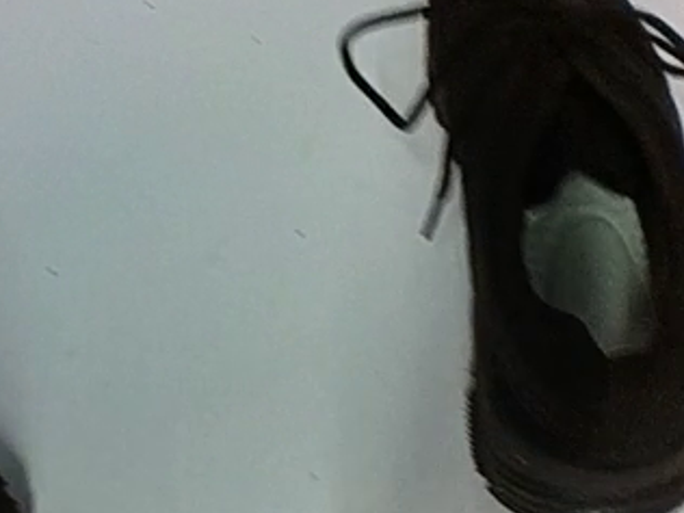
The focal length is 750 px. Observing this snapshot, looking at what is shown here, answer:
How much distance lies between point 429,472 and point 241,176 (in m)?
0.168

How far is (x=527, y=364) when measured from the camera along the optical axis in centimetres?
20.4

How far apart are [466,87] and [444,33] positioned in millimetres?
48

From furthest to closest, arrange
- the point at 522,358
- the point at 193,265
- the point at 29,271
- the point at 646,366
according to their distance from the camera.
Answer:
the point at 29,271
the point at 193,265
the point at 522,358
the point at 646,366

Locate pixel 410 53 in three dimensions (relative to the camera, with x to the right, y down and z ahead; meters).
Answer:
(0.036, -0.102, 0.368)

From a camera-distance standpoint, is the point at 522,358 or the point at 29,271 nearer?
the point at 522,358

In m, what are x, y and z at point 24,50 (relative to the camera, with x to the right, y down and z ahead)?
(-0.206, -0.141, 0.453)

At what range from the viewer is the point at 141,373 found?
0.323m

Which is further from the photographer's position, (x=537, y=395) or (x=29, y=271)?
(x=29, y=271)

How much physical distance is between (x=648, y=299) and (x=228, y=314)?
18.7cm

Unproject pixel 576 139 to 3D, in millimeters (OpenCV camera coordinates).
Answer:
(71, -35, 215)

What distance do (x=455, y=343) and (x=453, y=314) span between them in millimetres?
12

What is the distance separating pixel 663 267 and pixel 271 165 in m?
0.207

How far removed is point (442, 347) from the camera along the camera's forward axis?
0.296 m

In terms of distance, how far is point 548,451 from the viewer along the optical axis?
0.686ft

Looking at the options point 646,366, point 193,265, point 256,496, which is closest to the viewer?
point 646,366

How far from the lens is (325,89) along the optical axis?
370 mm

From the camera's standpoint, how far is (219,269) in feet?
1.106

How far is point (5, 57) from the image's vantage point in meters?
0.457

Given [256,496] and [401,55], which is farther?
[401,55]

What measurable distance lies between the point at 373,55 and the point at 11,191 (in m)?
0.216

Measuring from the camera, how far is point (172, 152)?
1.233ft

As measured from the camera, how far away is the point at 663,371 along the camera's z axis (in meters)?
0.185
